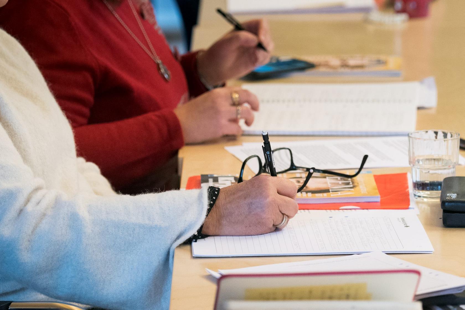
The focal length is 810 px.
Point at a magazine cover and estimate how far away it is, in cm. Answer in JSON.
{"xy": [335, 187], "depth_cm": 104.7}
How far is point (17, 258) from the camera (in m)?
0.908
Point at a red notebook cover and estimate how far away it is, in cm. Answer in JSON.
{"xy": [384, 186], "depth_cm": 105.8}
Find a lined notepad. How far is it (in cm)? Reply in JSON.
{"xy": [328, 235], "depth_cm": 94.1}
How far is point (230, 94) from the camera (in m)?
1.268
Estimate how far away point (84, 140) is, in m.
1.180
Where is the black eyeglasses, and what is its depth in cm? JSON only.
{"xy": [289, 166], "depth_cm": 112.3}
